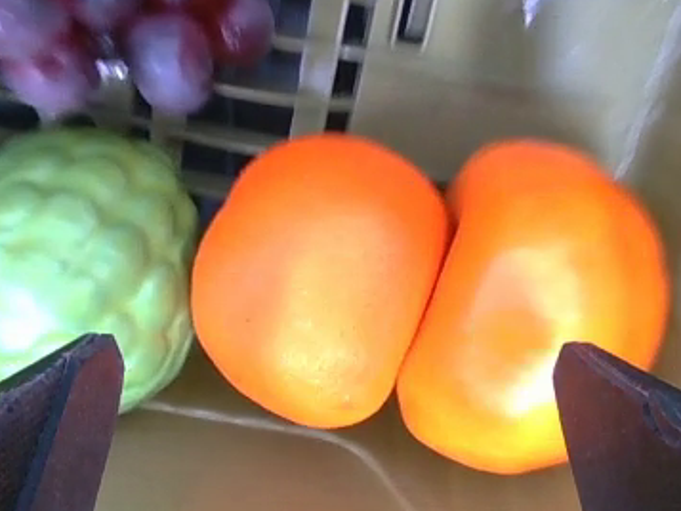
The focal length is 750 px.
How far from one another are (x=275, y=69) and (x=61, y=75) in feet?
0.226

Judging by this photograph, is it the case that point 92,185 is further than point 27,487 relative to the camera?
Yes

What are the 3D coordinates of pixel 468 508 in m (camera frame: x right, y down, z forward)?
(0.035, 0.070, 0.205)

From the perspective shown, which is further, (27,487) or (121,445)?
(121,445)

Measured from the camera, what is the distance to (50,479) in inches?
4.47

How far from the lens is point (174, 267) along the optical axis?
0.193m

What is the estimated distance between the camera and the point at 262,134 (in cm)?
23.3

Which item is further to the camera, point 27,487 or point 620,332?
point 620,332

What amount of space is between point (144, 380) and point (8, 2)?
94 mm

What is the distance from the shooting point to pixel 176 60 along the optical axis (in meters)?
0.178

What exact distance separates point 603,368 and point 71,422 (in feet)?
0.287

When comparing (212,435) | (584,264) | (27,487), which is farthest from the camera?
(212,435)

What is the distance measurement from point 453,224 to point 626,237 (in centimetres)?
4.3

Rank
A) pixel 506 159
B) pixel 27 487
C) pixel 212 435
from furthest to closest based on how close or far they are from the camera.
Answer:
pixel 212 435 → pixel 506 159 → pixel 27 487

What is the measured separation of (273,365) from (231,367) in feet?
0.044

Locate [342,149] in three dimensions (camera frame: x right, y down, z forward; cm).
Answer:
(0.1, -2.7, 18.9)

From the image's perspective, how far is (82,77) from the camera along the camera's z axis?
17.7cm

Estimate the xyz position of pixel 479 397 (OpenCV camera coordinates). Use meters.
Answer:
(0.033, 0.034, 0.177)

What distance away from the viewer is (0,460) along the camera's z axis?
0.098 meters

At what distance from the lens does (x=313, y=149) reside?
0.621 ft

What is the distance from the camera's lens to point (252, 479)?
20.7 cm

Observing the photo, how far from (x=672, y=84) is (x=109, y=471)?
0.644 feet

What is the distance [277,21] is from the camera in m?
0.217
